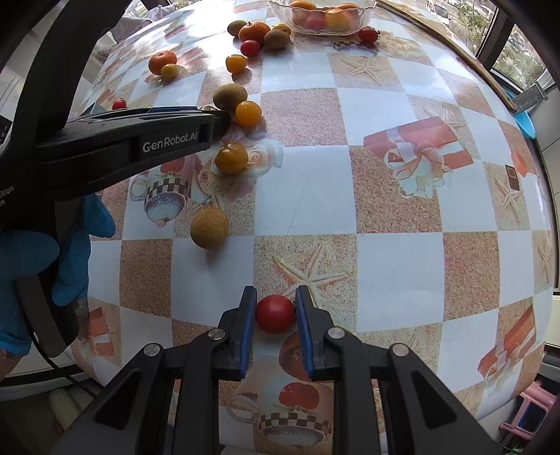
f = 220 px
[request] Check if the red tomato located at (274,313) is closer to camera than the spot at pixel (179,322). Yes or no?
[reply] yes
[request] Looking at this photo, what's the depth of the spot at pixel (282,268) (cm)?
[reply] 13.4 cm
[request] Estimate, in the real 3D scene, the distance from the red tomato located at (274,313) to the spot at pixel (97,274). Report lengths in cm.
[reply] 19.2 cm
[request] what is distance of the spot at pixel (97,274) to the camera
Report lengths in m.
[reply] 0.167 m
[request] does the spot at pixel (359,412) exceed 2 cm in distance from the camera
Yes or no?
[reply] yes
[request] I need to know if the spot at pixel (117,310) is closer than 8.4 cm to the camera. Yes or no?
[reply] no
